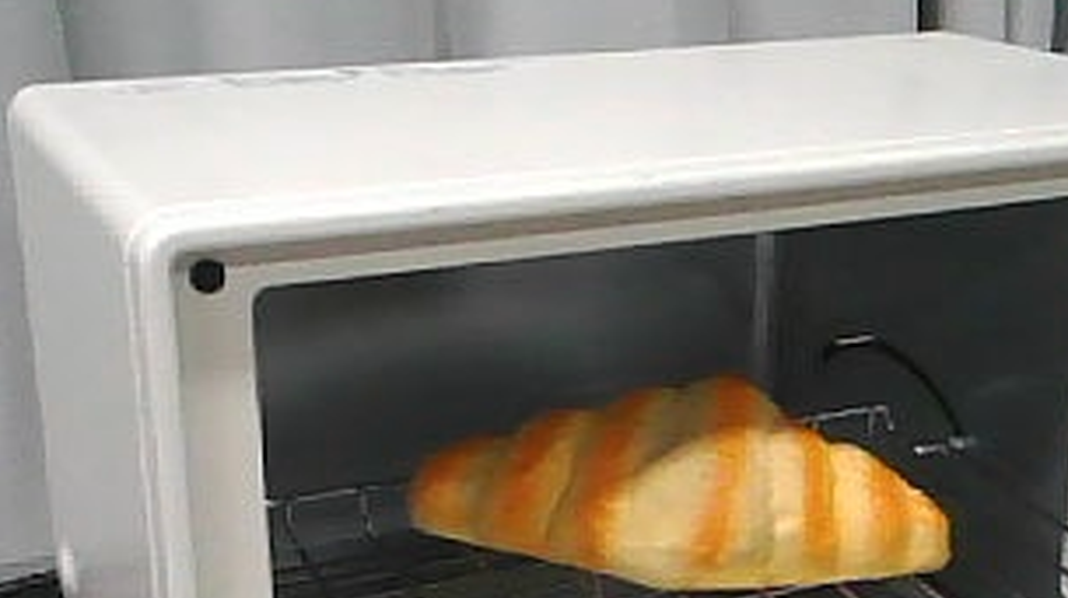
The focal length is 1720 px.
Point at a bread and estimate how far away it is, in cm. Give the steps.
Pixel: (681, 487)
Opposite edges: (410, 499), (893, 475)
Span in pixels = √((893 - 410)² + (499 - 475)²) = 484 px
True span ≈ 13.9 cm
Depth = focal length · true span / span in pixels = 1720 · 13.9 / 484 = 49.4 cm
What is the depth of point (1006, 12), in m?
0.802
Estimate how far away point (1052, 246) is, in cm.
53.0
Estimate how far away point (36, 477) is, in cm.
67.5
